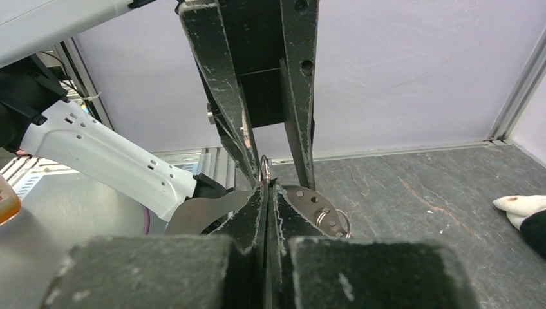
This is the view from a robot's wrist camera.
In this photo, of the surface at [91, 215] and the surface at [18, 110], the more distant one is the surface at [91, 215].
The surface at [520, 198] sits 49.0 centimetres from the camera.
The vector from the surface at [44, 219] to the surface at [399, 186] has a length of 73.6 centimetres.
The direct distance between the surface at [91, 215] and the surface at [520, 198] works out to 81.2 centimetres.
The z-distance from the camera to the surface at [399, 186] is 59.6 centimetres.
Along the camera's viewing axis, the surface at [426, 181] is 60.5 centimetres out.
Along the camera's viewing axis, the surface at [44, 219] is 55.6 centimetres out.
